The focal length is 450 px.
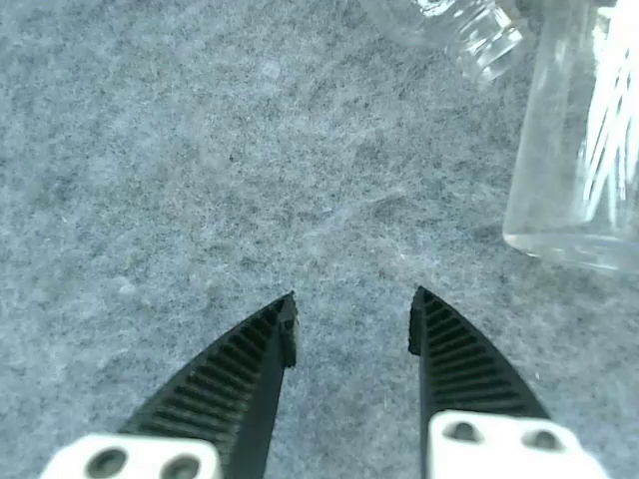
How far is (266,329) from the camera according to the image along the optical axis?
112mm

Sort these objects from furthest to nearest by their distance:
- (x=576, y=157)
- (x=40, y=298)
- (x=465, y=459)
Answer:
(x=40, y=298) > (x=576, y=157) > (x=465, y=459)

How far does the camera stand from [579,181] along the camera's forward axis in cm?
12.9

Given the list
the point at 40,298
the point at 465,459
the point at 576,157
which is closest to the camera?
the point at 465,459

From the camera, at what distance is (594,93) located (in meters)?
0.130

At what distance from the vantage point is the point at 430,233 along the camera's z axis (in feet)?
0.440

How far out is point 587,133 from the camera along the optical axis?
12.9 cm

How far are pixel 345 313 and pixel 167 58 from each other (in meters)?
0.105

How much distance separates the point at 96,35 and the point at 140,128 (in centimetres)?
3.9

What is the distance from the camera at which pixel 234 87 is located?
14.9 cm

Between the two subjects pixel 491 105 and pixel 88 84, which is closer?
pixel 491 105

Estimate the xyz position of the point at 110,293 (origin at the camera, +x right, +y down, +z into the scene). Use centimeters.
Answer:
(-6.9, 1.8, 14.9)

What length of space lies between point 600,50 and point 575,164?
1.36 inches

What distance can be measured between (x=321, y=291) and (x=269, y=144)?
0.165 ft

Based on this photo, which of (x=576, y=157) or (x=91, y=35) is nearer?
(x=576, y=157)

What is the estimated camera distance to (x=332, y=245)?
5.46 inches

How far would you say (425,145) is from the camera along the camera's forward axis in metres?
0.137

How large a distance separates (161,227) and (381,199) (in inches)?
2.86

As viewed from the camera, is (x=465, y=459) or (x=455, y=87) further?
(x=455, y=87)

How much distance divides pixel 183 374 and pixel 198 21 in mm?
119

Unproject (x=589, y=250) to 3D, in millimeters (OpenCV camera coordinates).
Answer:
(76, 3, 127)

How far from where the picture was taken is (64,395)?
149mm

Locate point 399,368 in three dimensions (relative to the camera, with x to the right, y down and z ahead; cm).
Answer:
(2.4, 3.8, 13.2)
